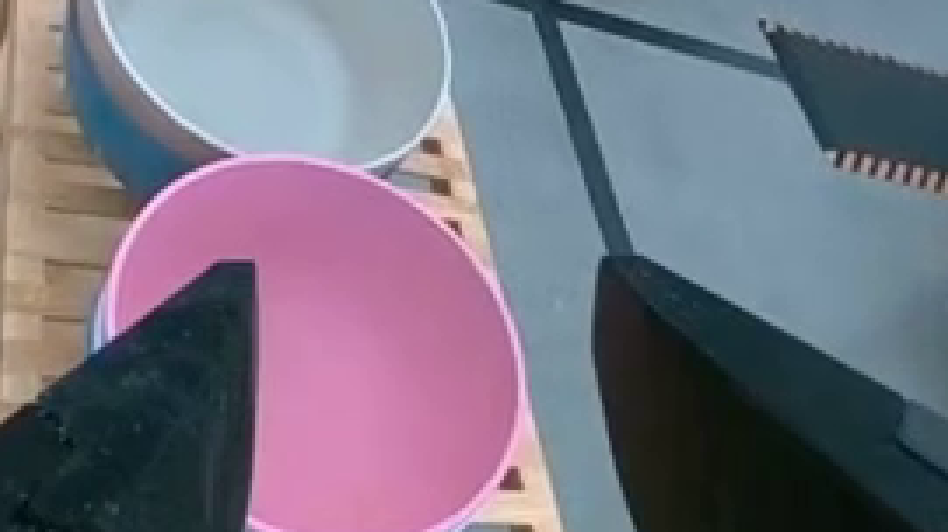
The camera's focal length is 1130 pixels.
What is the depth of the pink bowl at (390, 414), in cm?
37.9
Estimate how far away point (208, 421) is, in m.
0.079
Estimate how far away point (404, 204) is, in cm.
42.3
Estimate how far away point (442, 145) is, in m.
0.632
